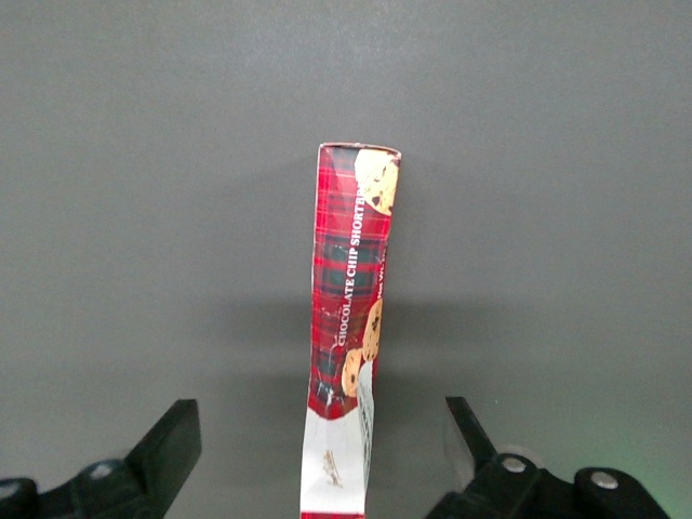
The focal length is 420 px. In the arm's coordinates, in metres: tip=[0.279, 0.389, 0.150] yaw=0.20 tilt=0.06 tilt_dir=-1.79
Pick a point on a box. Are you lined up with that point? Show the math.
Box: at (351, 292)
Going straight down, the gripper lands at: (329, 332)
Error right in the picture ~ 0.013 m
Error up in the picture ~ 0.024 m
Picture right, in the arm's axes = (cos(yaw), sin(yaw)) = (cos(0.20), sin(0.20)) = (0.980, 0.199)
Picture up, in the arm's axes = (-sin(yaw), cos(yaw)) = (-0.199, 0.980)
Move = error right * picture right + error up * picture up = 0.013 * (0.980, 0.199) + 0.024 * (-0.199, 0.980) = (0.008, 0.026) m
Goal = tip + move = (0.279, 0.389) + (0.008, 0.026) = (0.287, 0.415) m
Length of the move = sqrt(0.008**2 + 0.026**2) = 0.027 m
Lined up (within 0.02 m)? 0.027 >= 0.02, so no
